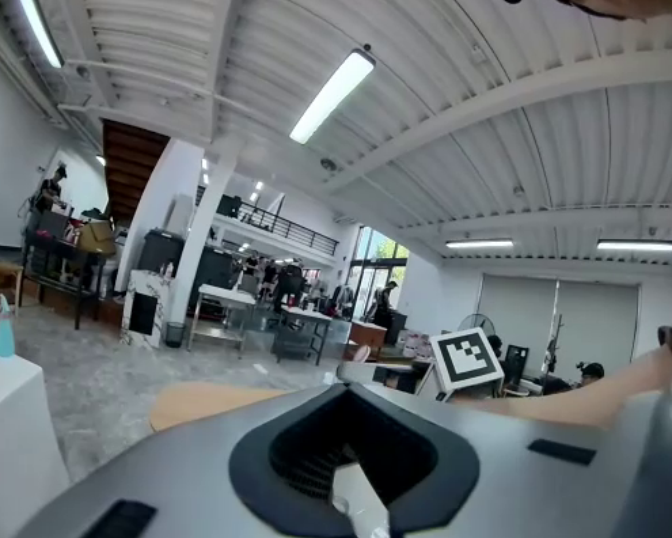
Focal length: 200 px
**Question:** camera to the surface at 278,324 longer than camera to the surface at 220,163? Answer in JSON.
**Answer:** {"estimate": true}

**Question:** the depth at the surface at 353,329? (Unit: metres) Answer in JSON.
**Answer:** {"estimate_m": 3.78}

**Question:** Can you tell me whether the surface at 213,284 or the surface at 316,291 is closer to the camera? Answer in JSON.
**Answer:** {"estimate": "surface at 213,284"}

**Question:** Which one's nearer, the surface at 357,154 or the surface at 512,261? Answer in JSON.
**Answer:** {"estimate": "surface at 357,154"}

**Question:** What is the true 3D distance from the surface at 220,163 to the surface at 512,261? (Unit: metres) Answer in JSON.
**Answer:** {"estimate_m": 5.63}

